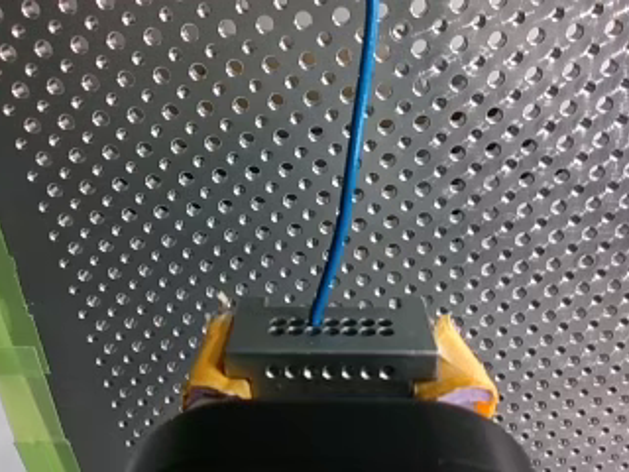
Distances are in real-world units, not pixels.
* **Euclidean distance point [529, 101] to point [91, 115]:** 0.244 m
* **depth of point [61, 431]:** 0.454 m
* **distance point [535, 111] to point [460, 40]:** 0.060 m
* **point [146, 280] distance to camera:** 0.388 m
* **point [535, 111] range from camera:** 0.333 m
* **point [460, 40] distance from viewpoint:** 0.314 m
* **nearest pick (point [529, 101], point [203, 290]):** point [529, 101]
